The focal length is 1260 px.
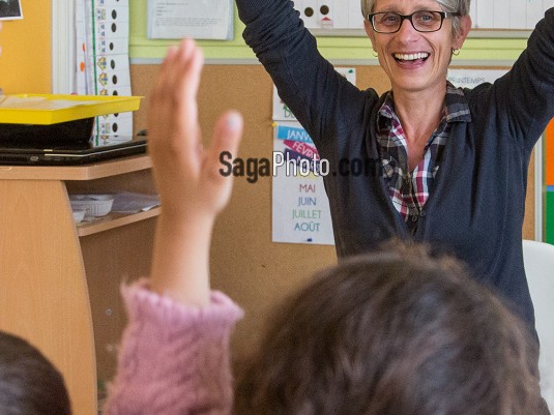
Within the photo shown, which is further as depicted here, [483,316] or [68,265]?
[68,265]

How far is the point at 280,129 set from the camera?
3702mm

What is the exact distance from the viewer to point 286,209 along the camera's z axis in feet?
12.3

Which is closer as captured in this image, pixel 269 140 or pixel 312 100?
pixel 312 100

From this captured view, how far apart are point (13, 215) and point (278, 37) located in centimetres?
108

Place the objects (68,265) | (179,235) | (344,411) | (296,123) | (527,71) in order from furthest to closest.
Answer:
(296,123)
(68,265)
(527,71)
(179,235)
(344,411)

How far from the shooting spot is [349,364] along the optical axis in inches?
30.0

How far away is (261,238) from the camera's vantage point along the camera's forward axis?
377 cm

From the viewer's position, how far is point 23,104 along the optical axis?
299 cm

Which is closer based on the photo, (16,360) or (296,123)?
(16,360)

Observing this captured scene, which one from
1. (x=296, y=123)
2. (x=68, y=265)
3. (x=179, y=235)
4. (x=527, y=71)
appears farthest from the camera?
(x=296, y=123)

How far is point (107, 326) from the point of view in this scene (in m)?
3.54

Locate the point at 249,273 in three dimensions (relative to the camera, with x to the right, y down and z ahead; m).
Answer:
(-0.08, 0.20, 3.80)

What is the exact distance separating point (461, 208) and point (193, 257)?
113 centimetres

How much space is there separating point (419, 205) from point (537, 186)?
1.56m

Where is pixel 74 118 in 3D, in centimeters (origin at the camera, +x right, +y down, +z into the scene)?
(-47, -21, 294)

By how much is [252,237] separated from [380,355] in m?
3.02

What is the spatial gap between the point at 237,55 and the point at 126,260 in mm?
685

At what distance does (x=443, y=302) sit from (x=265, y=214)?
2.97 meters

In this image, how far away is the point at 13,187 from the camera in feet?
9.50

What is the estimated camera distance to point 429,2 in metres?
2.11

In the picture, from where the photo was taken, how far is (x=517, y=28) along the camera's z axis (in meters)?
3.47

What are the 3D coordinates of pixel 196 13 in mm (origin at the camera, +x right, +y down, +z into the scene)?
(-241, -580, 3748)
